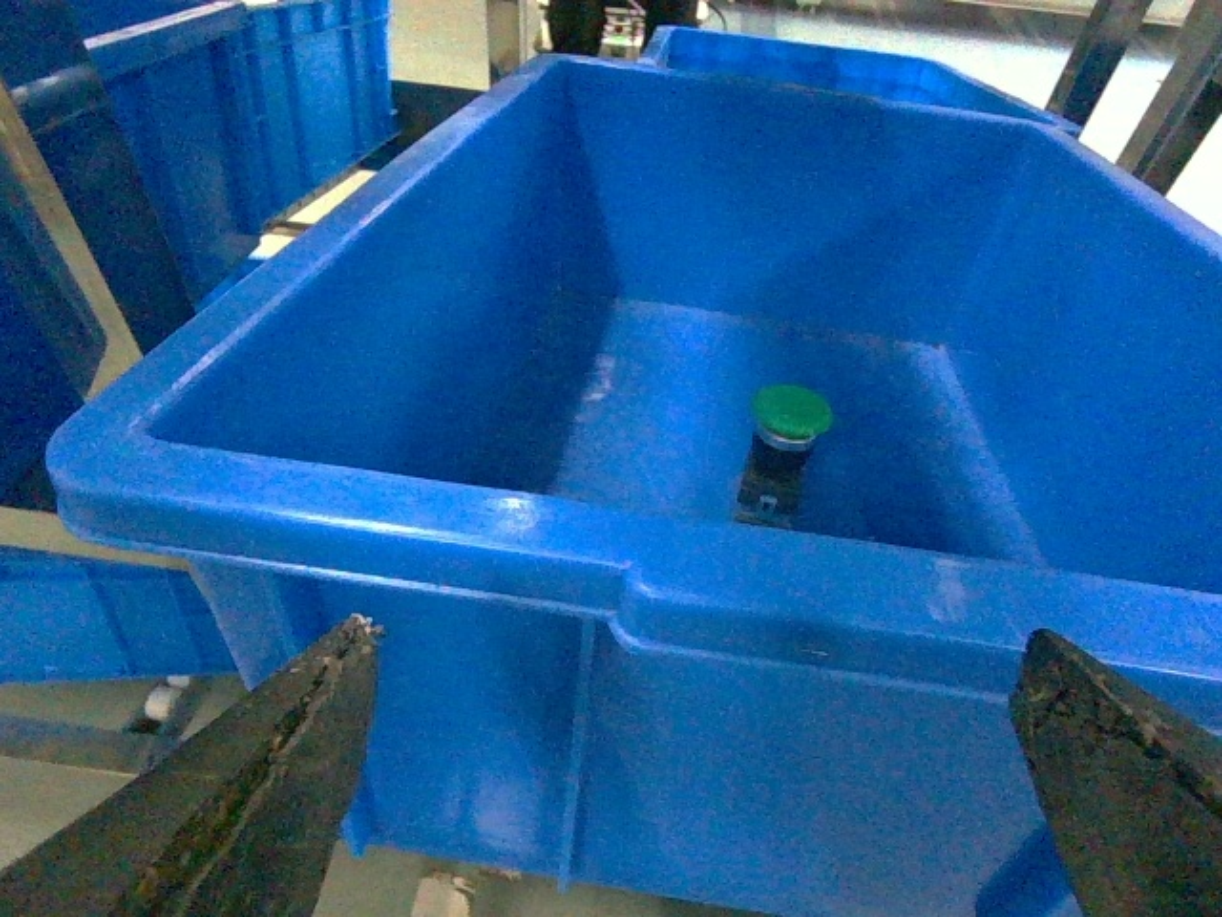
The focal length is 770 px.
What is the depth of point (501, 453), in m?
0.449
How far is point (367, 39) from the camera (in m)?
0.828
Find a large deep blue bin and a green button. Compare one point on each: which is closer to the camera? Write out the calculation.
Large deep blue bin: at (898, 77), depth: about 89.4 cm
Green button: at (791, 411), depth: about 36.3 cm
Comparison: 36.3 < 89.4
Answer: green button
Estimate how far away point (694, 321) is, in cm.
59.9
